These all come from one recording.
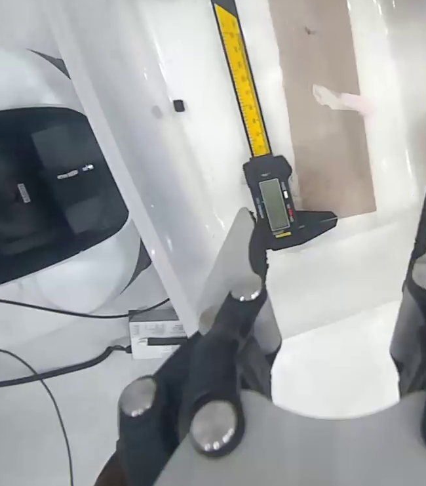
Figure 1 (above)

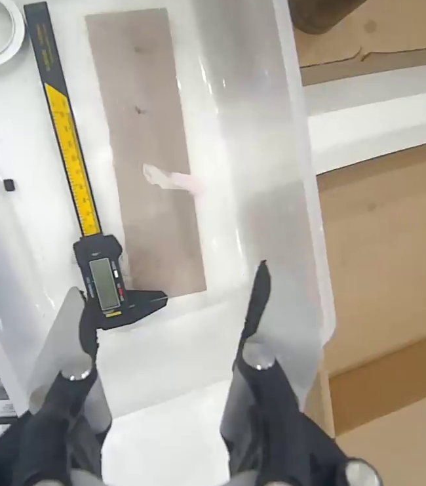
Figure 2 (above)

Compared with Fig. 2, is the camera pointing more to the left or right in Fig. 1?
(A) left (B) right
A
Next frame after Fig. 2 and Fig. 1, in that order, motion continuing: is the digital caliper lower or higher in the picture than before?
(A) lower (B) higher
B
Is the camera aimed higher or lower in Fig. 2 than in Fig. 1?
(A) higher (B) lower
A
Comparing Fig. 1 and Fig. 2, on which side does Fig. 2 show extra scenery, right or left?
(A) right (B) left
A
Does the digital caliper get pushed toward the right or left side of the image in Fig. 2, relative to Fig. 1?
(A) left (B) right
A
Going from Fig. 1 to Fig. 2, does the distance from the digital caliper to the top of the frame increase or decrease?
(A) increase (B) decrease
A
